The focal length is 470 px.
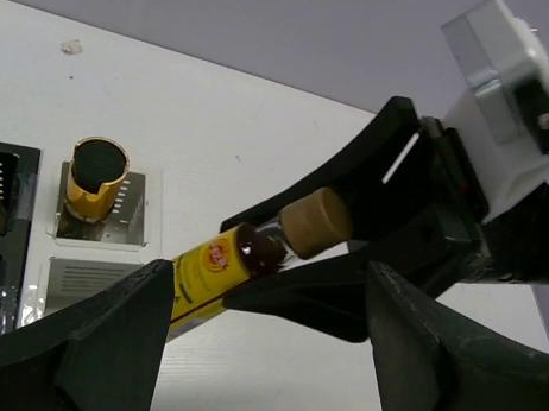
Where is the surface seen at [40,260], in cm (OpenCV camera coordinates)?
(-18.5, 4.4, 37.1)

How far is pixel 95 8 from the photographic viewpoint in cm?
64.5

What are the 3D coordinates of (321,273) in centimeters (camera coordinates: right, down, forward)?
(2.2, 3.1, 21.3)

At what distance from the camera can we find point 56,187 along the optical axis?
405 millimetres

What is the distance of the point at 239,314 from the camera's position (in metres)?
0.568

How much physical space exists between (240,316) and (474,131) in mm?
431

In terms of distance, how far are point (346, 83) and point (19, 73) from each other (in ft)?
1.609

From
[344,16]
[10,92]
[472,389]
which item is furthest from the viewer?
[344,16]

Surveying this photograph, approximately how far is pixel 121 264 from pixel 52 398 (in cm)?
34.1

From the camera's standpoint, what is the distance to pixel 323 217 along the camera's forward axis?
0.210 meters

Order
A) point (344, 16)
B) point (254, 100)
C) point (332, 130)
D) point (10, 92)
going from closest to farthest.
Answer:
point (10, 92)
point (344, 16)
point (254, 100)
point (332, 130)

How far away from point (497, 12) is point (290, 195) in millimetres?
124

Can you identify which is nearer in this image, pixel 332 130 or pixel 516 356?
pixel 516 356

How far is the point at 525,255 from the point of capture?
0.744ft

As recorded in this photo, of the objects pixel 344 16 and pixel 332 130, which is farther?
pixel 332 130

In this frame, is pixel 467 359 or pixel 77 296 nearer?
pixel 467 359

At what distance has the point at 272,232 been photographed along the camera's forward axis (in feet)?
0.750

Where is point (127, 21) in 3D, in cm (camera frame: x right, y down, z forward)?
(-20.6, -25.9, 66.5)

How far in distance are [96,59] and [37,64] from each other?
0.076 meters

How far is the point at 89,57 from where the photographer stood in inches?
25.22

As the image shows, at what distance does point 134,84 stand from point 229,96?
0.471 ft

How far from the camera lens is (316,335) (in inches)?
23.66

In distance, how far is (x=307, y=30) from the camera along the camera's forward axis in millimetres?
697
